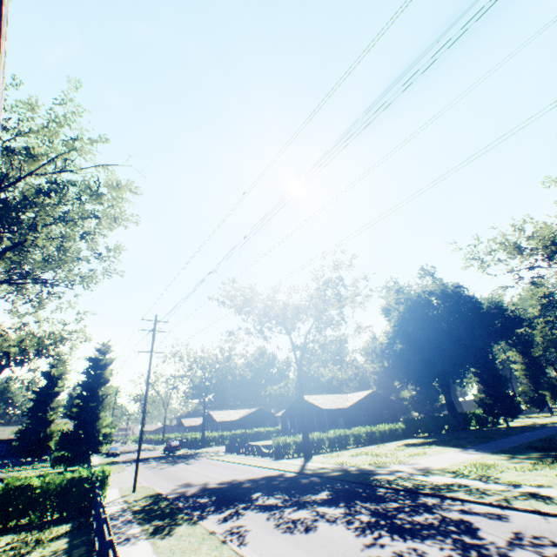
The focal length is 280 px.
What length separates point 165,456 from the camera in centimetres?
4147

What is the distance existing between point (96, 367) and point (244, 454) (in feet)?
80.1

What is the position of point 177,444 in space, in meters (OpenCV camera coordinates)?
(-17.18, 28.33, 47.59)

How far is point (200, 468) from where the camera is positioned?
26.1m

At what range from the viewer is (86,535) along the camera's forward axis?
10.9 m

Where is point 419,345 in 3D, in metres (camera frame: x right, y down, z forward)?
(21.93, 10.46, 43.19)

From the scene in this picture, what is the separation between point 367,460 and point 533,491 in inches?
519

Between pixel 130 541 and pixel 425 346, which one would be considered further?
pixel 425 346

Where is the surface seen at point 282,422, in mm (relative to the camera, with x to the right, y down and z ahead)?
(785, 28882, 55844)

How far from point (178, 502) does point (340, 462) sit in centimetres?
1344

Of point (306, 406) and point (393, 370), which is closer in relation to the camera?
point (306, 406)

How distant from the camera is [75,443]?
114 feet

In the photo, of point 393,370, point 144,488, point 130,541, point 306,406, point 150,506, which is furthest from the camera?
point 393,370

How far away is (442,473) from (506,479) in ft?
10.7

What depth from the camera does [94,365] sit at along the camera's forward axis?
3975cm

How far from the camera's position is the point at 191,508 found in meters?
13.4

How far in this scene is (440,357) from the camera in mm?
43094

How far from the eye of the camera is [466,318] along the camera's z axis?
148 ft

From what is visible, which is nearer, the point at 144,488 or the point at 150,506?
the point at 150,506

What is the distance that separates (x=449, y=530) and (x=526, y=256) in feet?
103

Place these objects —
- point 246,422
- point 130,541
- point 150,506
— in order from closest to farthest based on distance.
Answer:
point 130,541, point 150,506, point 246,422

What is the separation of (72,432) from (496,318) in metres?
61.4

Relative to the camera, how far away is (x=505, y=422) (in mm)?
42938
